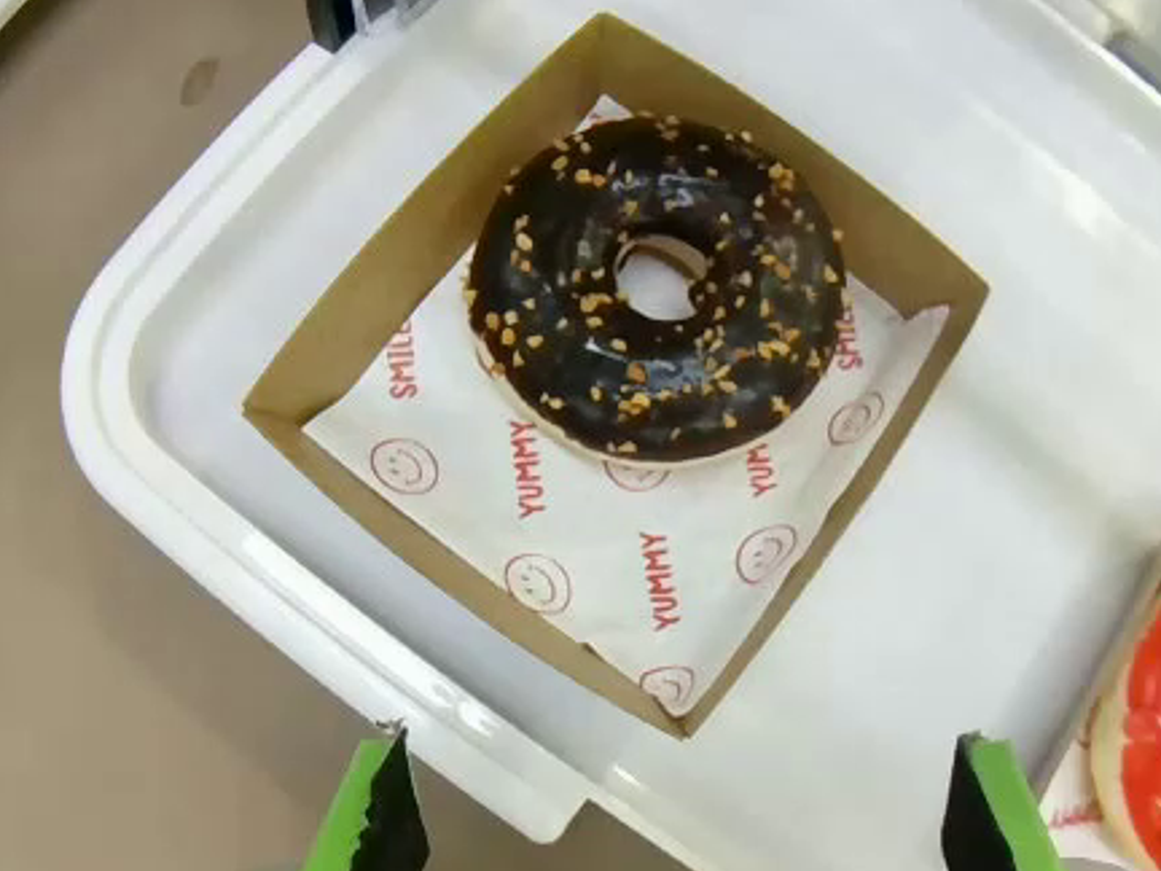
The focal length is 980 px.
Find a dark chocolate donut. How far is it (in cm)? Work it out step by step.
Location: (635, 388)
Endpoints: (477, 245), (834, 334)
Size in pixels = sqrt((834 - 477)^2 + (334 - 245)^2) = 368 px
Real size ≈ 8.9 cm
Depth = focal length * real size / size in pixels = 980 * 8.9 / 368 = 23.7 cm
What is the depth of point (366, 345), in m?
0.241
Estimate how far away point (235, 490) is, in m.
0.229
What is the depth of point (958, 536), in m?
0.264
